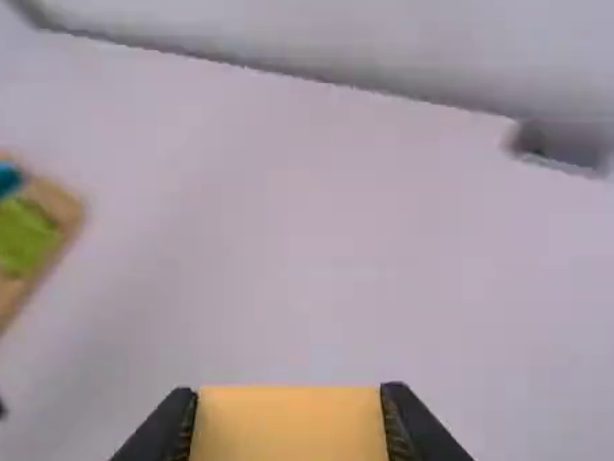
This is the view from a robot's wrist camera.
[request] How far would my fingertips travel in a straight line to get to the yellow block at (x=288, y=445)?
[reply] Around 1.1 centimetres, I'd say.
